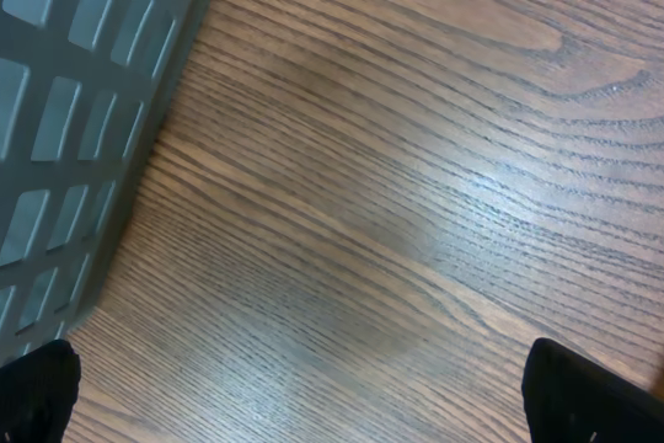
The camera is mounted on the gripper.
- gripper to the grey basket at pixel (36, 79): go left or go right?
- Left, judging by the image.
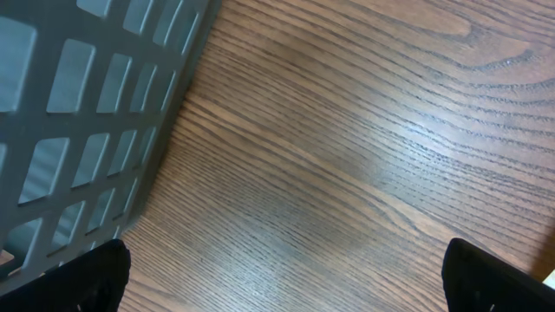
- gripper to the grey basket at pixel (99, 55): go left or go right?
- Left, judging by the image.
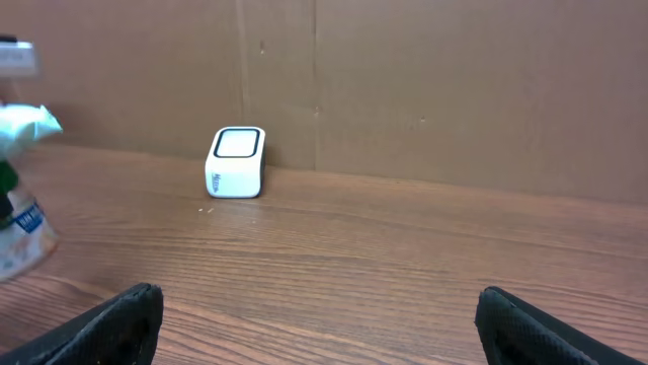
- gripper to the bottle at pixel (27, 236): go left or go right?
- Left, judging by the image.
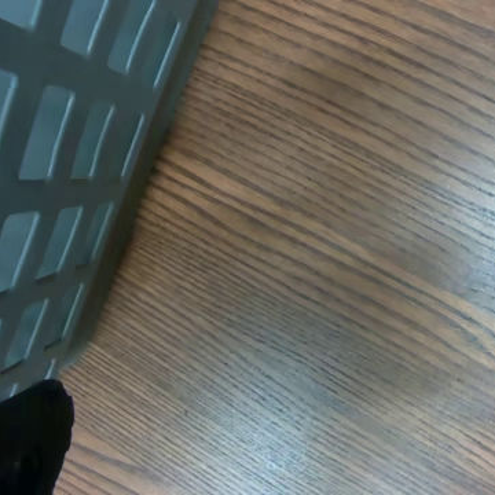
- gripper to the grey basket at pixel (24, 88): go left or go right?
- Left, judging by the image.
